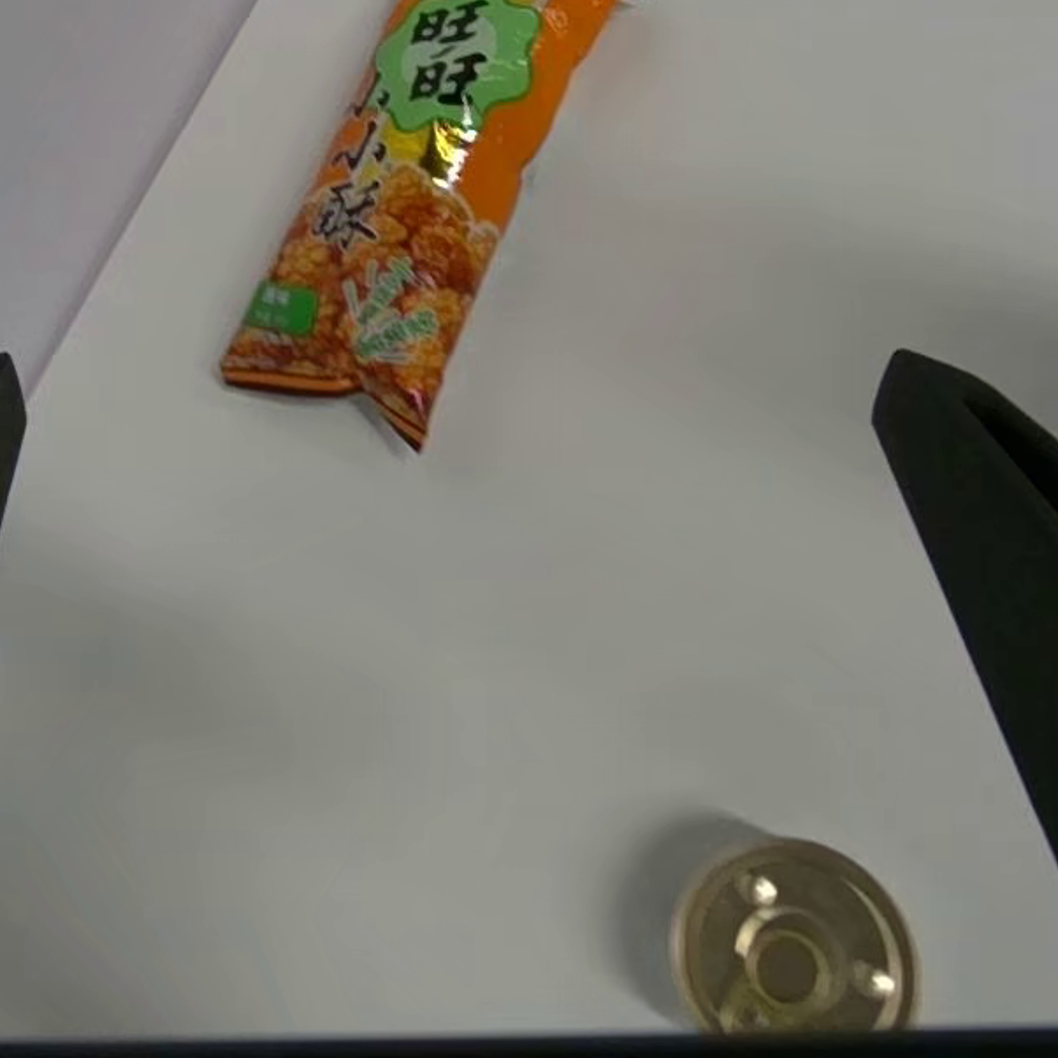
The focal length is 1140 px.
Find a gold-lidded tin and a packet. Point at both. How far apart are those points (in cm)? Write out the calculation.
Gold-lidded tin: pixel (795, 955), depth ≈ 31.9 cm
Packet: pixel (373, 278), depth ≈ 42.1 cm
Offset in the image plane ≈ 23.8 cm
Depth offset = 42.1 - 31.9 = 10.2 cm
Distance = √(offset in the image plane² + depth offset²) = √(23.8² + 10.2²) = 25.9 cm
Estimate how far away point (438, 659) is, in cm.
41.5
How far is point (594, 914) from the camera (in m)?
0.371
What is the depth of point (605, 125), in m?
0.460
